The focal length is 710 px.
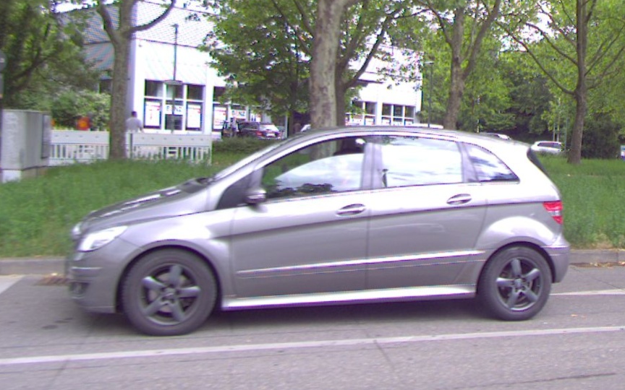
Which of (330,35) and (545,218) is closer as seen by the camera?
(545,218)

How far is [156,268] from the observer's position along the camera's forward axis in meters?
5.77

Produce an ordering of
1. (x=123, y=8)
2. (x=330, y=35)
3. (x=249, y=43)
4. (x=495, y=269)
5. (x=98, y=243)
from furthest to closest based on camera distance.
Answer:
(x=249, y=43)
(x=123, y=8)
(x=330, y=35)
(x=495, y=269)
(x=98, y=243)

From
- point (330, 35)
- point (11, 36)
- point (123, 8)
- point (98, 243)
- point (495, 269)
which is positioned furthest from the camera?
point (11, 36)

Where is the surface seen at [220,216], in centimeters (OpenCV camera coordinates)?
(-65, 15, 557)

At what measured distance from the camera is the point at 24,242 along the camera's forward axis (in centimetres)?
841

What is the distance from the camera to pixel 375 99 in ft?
185

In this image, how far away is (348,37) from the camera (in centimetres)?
2706

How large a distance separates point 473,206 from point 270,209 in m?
1.61

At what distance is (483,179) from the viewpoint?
584 cm

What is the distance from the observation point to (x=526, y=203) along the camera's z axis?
232 inches

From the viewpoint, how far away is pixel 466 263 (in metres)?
5.90

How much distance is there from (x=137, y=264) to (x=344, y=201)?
1.54m

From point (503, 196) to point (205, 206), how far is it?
2.38m

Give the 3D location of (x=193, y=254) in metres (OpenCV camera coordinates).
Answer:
(-0.86, 0.43, 5.72)

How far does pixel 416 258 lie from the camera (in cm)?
573

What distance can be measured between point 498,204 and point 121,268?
2.93 metres

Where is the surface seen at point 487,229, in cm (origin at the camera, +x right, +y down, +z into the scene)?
(145, 28, 580)

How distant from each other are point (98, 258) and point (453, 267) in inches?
104

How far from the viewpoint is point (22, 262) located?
312 inches

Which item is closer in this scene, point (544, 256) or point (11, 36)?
point (544, 256)

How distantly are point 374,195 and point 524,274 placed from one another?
59.2 inches

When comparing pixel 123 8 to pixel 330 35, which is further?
pixel 123 8
